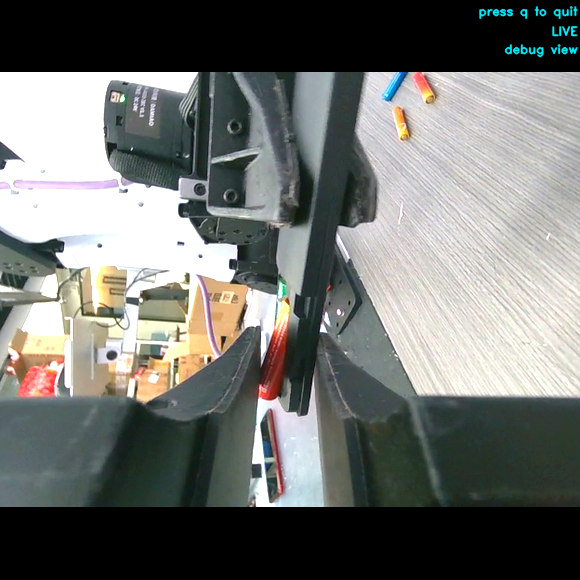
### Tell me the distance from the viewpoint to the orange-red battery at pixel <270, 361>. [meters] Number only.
0.134

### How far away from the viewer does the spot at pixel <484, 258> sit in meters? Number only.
0.276

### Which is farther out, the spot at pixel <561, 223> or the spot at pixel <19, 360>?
spot at pixel <19, 360>

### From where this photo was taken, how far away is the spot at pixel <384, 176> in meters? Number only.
0.421

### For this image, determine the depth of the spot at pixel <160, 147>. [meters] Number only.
0.233

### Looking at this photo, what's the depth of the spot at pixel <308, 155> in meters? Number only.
0.101

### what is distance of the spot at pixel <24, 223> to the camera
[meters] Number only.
0.320

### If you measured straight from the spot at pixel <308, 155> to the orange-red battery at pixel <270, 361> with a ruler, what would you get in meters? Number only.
0.073

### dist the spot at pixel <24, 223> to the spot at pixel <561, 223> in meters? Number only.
0.415

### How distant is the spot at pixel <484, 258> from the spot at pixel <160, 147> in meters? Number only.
0.246

